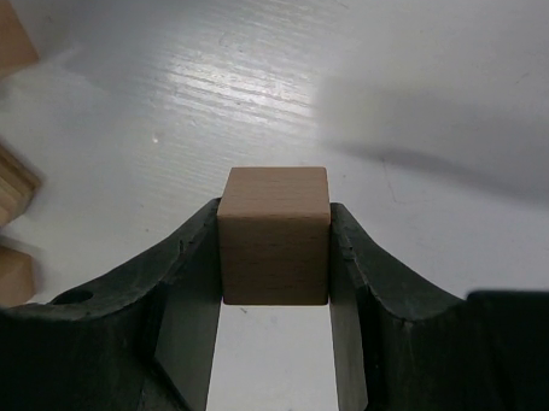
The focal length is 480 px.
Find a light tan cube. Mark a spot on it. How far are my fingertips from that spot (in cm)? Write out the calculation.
Where the fingertips would meet: pixel (277, 211), depth ≈ 14.9 cm
Light tan cube: pixel (275, 209), depth ≈ 12.6 cm
Forward = object depth − fingertip depth = 12.6 − 14.9 = -2.3 cm
Right of the fingertips ≈ 0.0 cm
Down from the fingertips ≈ -0.4 cm
Straight-line distance = √(forward² + right² + down²) = √((-2.3)² + 0.0² + (-0.4)²) = 2.3 cm
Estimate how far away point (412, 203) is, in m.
0.197
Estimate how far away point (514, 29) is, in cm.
16.3
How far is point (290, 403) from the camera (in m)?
0.259
